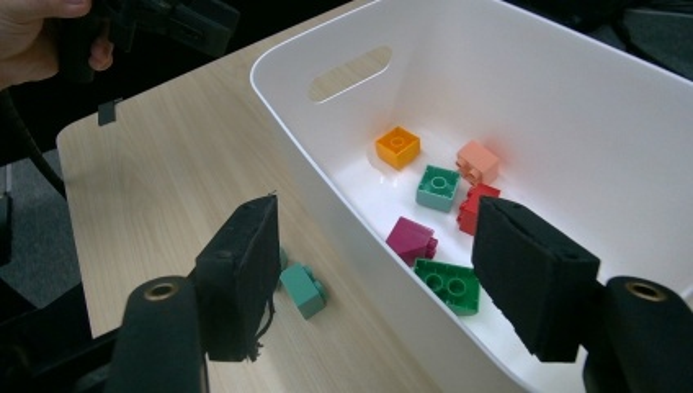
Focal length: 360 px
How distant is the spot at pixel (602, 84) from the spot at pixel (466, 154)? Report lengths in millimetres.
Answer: 115 millimetres
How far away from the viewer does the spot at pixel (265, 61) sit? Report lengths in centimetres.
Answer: 23.9 centimetres
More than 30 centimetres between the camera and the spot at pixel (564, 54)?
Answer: no
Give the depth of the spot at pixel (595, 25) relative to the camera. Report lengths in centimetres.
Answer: 142.8 centimetres
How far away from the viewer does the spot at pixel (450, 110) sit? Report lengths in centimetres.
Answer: 33.6 centimetres
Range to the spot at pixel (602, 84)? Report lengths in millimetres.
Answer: 216 millimetres
